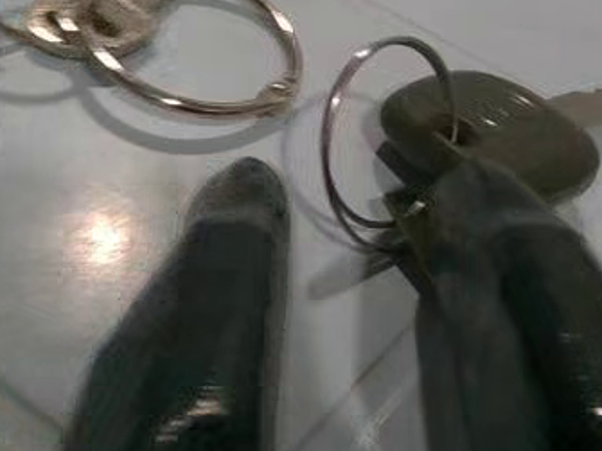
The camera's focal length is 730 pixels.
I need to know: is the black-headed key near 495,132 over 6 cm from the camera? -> yes
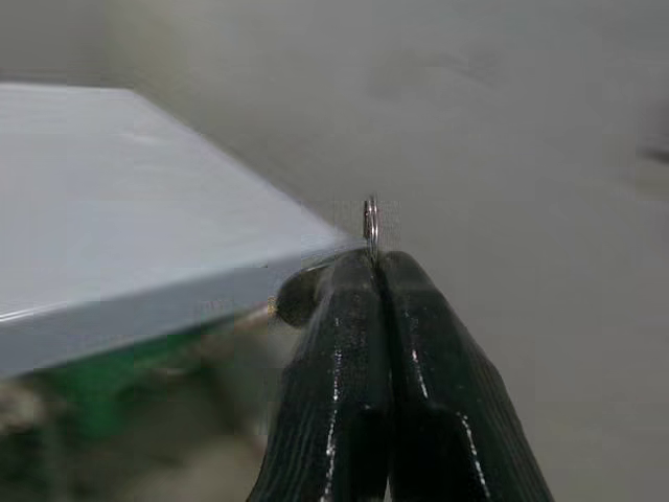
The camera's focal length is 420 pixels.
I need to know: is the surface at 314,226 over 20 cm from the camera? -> yes
